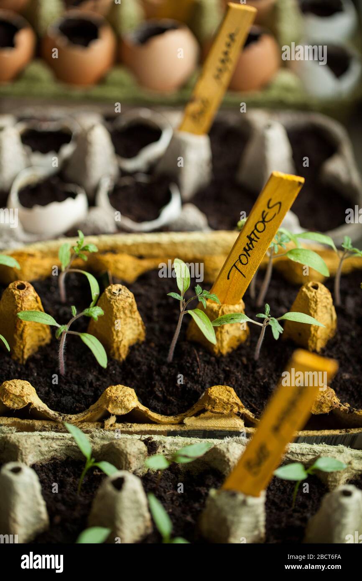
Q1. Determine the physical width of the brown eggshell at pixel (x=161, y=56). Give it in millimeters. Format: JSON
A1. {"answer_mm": 44}

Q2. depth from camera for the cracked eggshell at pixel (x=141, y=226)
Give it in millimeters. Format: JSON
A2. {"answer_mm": 500}

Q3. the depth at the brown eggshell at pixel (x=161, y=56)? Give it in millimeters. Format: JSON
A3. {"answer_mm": 596}

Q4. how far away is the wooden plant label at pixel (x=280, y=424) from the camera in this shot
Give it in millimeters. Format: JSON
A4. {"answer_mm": 329}

